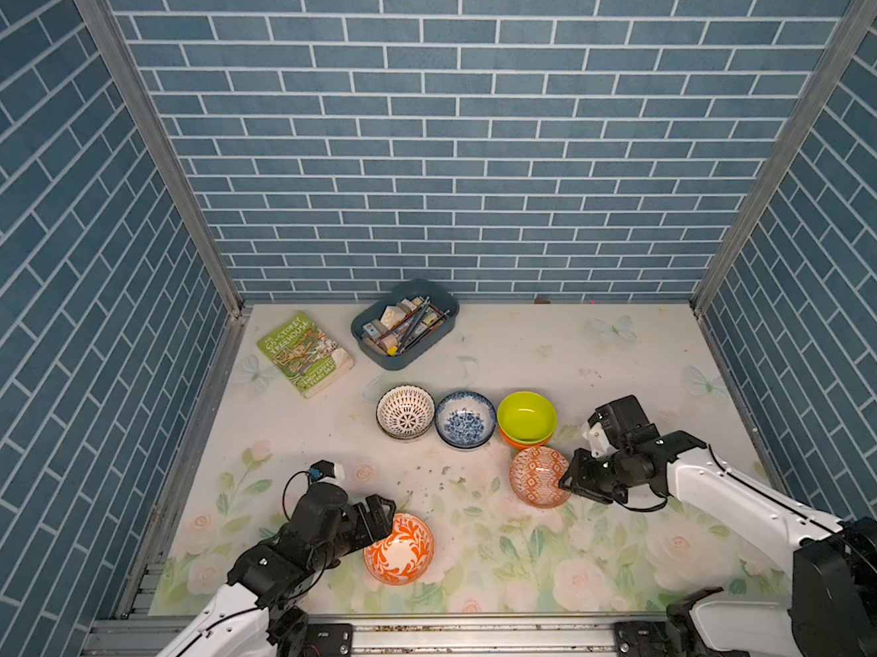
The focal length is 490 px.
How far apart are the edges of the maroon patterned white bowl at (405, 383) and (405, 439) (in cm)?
11.1
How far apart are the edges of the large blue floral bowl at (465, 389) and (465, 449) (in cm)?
11.6
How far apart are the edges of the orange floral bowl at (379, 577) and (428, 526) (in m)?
0.113
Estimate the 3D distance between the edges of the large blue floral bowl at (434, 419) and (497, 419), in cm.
12.4
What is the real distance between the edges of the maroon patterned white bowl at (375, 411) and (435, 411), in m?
0.119
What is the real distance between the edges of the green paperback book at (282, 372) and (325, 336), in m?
0.122
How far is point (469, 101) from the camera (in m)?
0.886
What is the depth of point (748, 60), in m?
0.836
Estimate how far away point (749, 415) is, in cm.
108.3
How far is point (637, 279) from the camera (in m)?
1.219
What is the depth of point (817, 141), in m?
0.883
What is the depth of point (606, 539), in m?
0.864
